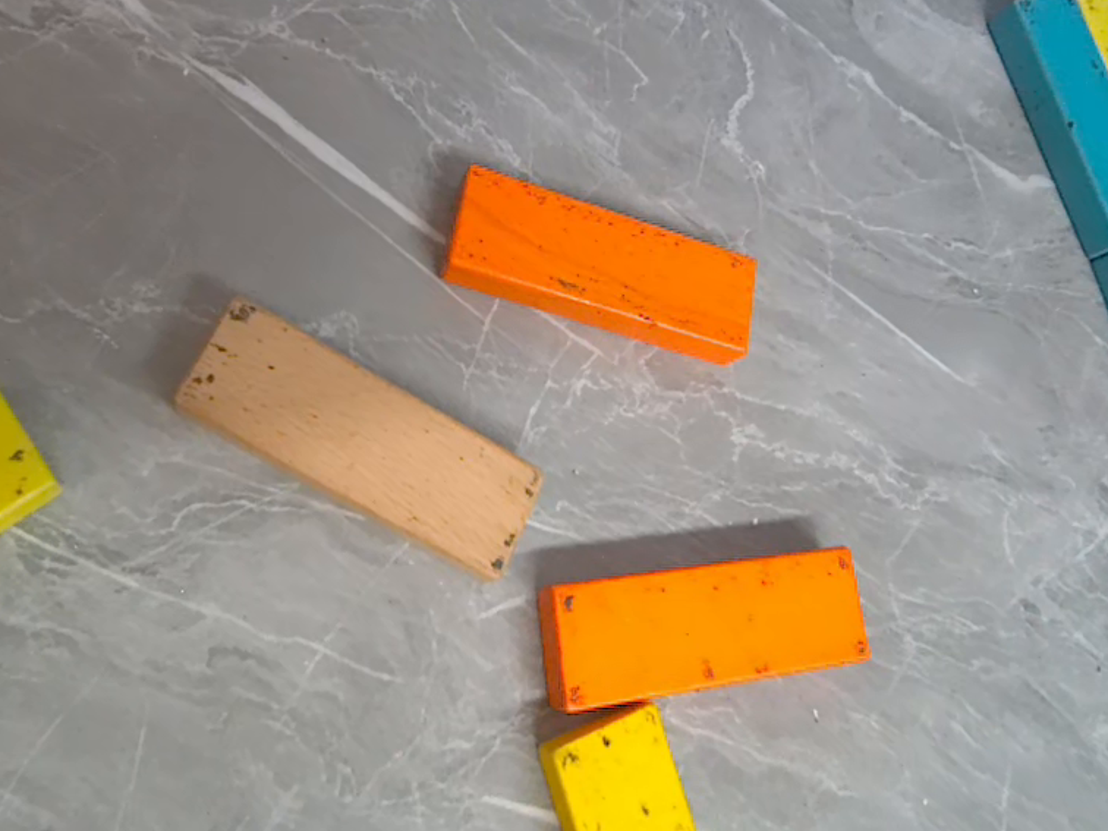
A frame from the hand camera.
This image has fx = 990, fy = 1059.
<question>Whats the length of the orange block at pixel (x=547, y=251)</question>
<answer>8.7cm</answer>
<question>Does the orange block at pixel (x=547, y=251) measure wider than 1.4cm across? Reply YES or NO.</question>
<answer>YES</answer>
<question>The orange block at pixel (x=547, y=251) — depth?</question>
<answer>27.1cm</answer>
